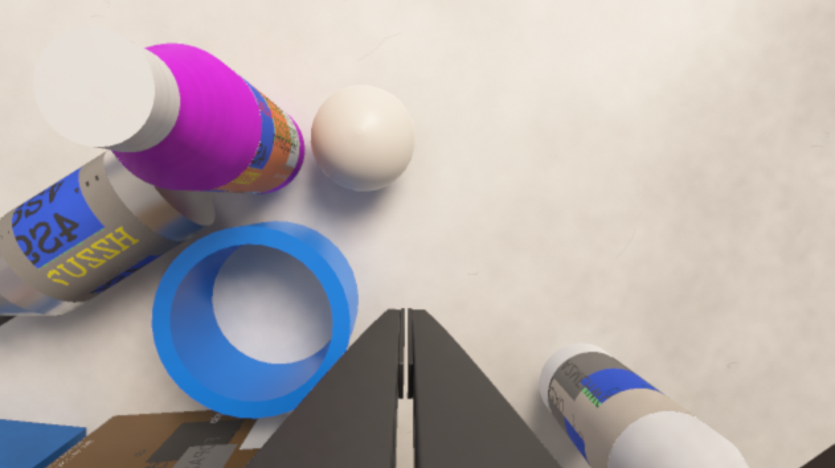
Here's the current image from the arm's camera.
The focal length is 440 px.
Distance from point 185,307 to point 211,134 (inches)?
approximately 4.6 inches
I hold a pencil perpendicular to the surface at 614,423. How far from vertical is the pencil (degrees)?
approximately 90°
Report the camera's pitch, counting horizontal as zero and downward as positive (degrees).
approximately 85°
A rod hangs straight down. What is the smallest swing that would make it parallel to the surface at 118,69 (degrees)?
approximately 90°
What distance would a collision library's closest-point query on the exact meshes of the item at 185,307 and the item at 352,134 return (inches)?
approximately 1.2 inches
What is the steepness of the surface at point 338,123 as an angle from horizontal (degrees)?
approximately 24°
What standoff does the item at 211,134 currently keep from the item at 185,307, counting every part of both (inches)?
approximately 0.6 inches
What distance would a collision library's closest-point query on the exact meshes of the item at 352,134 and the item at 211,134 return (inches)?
approximately 0.3 inches
